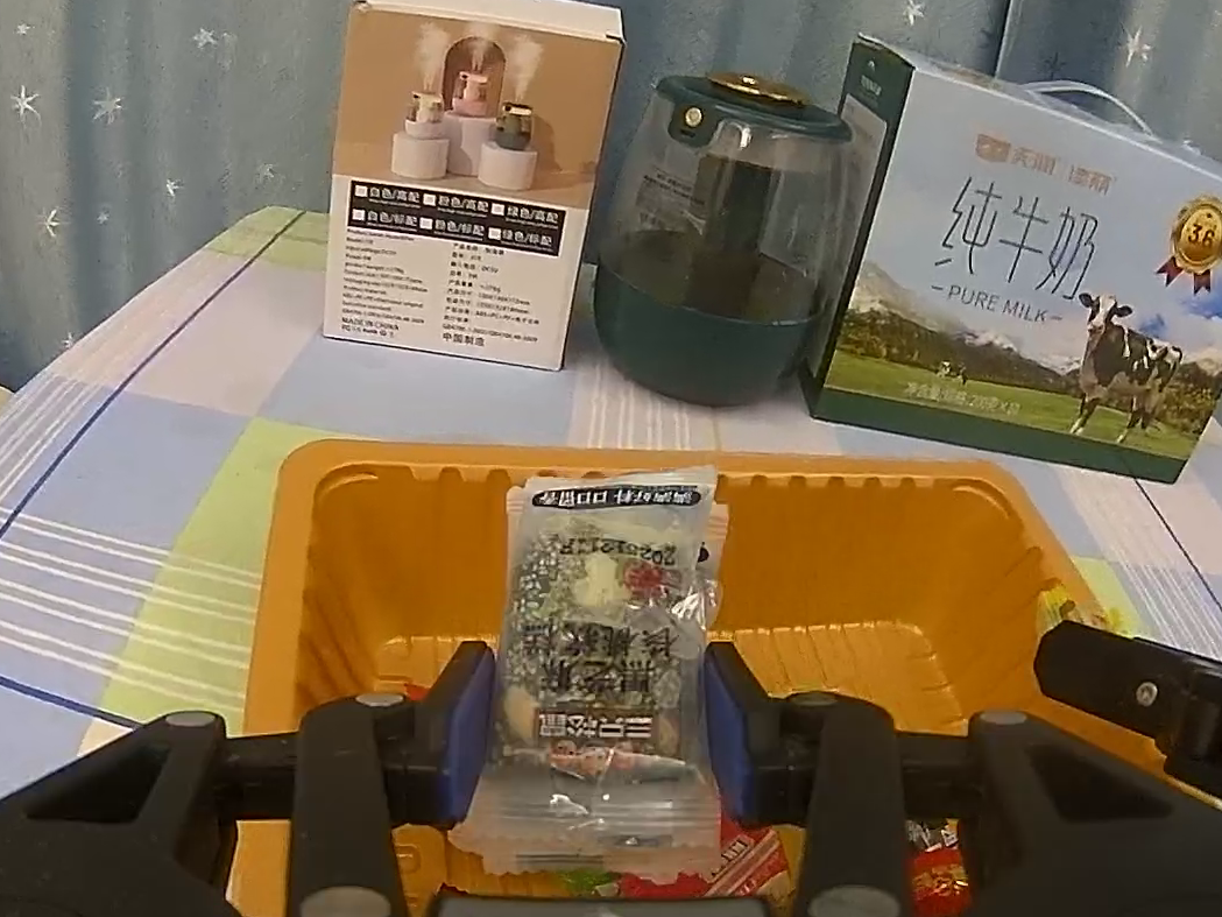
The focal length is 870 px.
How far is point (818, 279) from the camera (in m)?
0.44
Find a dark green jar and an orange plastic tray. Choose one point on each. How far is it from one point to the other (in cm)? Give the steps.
Dark green jar: pixel (711, 298), depth ≈ 42.7 cm
Orange plastic tray: pixel (891, 583), depth ≈ 33.1 cm
Gap in the image plane ≈ 14.2 cm
Depth gap = 42.7 − 33.1 = 9.6 cm
Total distance = √(gap in the image plane² + depth gap²) = √(14.2² + 9.6²) = 17.1 cm
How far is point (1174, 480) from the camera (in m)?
0.49
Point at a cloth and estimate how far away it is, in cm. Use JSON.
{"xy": [63, 587], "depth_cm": 28.2}
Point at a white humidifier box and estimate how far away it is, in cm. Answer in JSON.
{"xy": [419, 150], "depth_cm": 40.6}
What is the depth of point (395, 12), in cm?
36.8
